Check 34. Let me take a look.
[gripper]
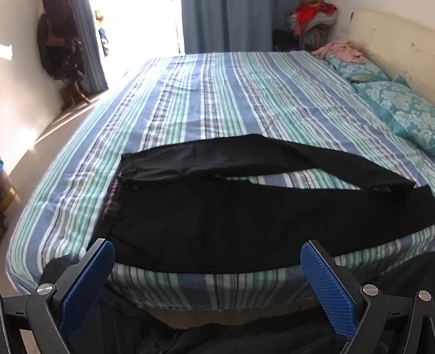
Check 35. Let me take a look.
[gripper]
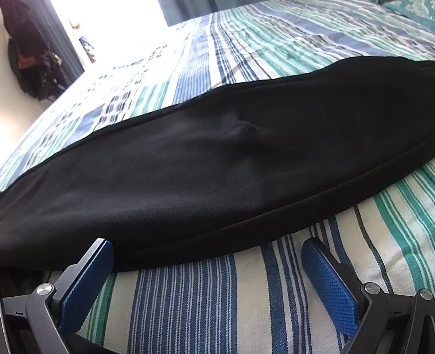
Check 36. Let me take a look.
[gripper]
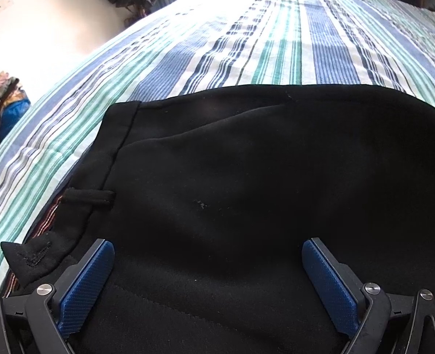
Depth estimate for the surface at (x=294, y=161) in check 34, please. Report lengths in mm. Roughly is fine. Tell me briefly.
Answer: Maybe 597 millimeters.
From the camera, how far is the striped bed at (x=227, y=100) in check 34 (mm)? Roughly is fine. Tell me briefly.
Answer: I'd say 950 millimeters.
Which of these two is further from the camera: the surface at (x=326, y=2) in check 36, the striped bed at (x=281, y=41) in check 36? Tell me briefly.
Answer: Farther: the surface at (x=326, y=2) in check 36
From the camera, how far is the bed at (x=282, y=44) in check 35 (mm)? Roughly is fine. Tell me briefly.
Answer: Roughly 368 millimeters from the viewpoint.
